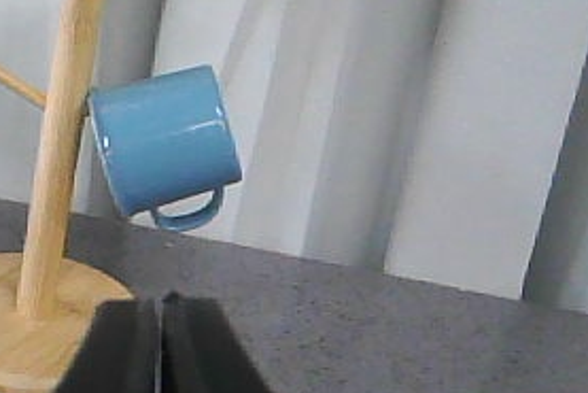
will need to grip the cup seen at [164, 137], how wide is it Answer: ~0.07 m
